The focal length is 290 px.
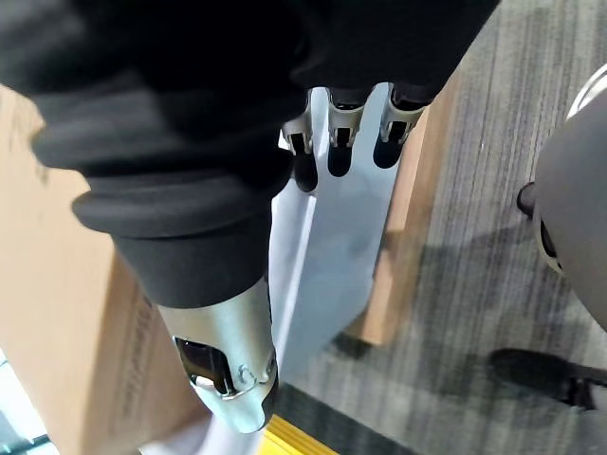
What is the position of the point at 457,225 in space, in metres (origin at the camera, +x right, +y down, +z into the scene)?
(0.298, -0.024, 0.535)

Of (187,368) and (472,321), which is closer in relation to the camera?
(187,368)

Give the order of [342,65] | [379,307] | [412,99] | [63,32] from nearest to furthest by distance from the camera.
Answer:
[63,32] < [342,65] < [412,99] < [379,307]

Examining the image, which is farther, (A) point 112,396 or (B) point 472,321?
(B) point 472,321

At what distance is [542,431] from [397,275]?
337mm

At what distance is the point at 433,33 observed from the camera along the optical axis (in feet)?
0.197

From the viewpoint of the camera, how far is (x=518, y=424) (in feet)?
1.559

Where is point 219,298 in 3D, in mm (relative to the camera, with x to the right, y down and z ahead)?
(-18, 14, 66)

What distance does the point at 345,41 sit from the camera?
5.4 cm

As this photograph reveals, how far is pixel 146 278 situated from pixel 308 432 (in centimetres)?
75.5

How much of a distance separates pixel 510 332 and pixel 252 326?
1.887 ft

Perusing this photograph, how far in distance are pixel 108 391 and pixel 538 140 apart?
0.646m

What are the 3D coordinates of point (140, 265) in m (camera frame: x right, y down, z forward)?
(-0.034, 0.006, 0.062)

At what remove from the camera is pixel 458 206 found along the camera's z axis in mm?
535

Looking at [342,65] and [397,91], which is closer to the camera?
[342,65]

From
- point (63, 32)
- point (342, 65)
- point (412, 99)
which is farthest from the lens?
point (412, 99)

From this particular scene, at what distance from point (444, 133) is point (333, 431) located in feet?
2.205

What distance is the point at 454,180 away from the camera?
53.9 centimetres

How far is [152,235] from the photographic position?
0.054 meters

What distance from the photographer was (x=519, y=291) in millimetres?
486

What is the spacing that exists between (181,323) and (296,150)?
106 millimetres

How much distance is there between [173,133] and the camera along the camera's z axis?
45mm

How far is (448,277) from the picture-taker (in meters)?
0.539
